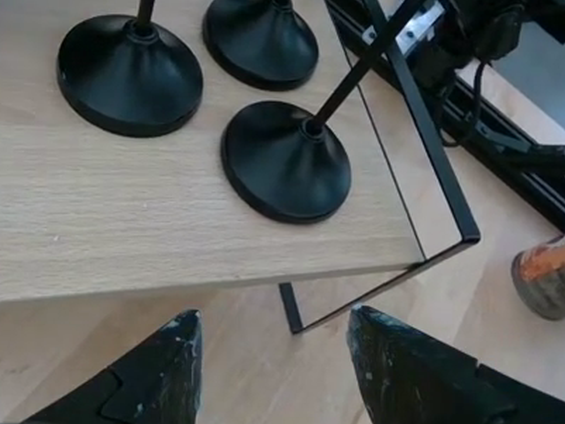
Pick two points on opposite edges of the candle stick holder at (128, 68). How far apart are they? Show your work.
True size ≈ 6.5 cm
Opposite edges: (97, 17), (162, 134)
Size in pixels = √((162 - 97)² + (134 - 17)²) = 134 px
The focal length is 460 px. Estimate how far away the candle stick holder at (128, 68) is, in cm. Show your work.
Depth = focal length · true size / size in pixels = 460 · 6.5 / 134 = 22.3 cm
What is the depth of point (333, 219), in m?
0.23
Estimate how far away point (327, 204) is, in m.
0.22
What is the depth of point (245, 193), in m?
0.21
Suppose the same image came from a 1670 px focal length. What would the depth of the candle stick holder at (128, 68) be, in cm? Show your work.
Depth = focal length · true size / size in pixels = 1670 · 6.5 / 134 = 81.0 cm
